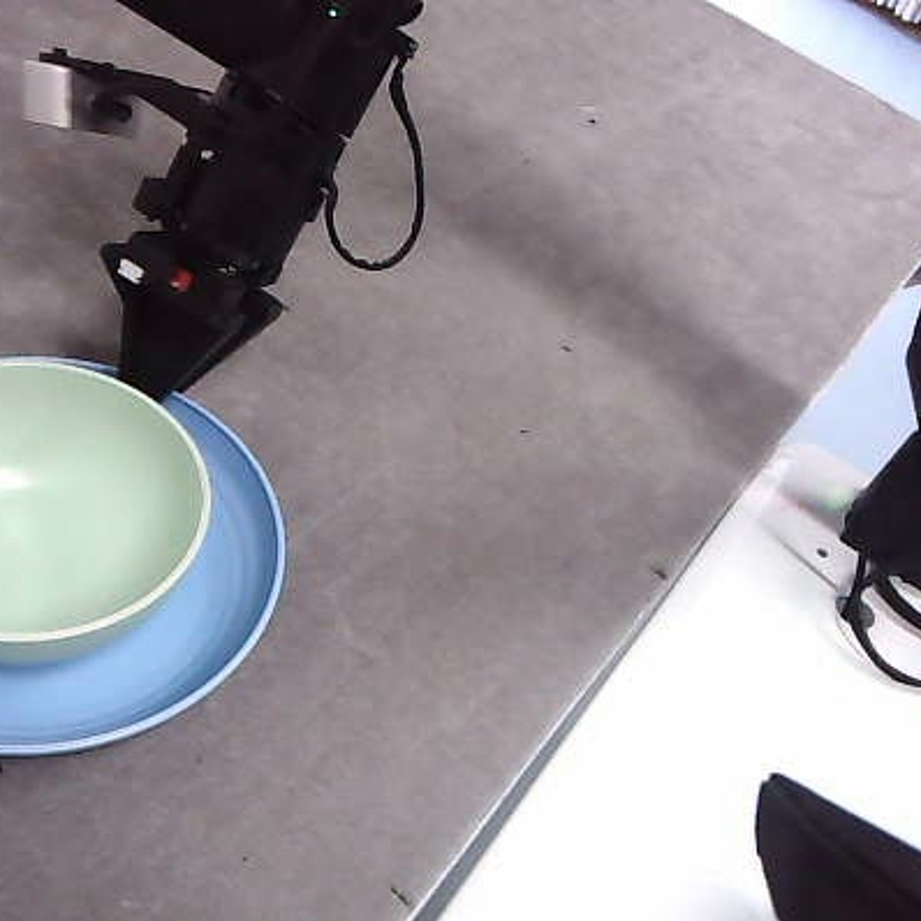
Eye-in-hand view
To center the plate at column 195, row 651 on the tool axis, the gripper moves 7.4 cm left and 11.9 cm down.
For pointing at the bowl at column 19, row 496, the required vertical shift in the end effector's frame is down.
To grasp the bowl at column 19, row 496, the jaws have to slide left.
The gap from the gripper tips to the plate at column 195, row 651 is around 32.2 cm.
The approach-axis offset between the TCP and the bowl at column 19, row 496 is 34.2 cm.
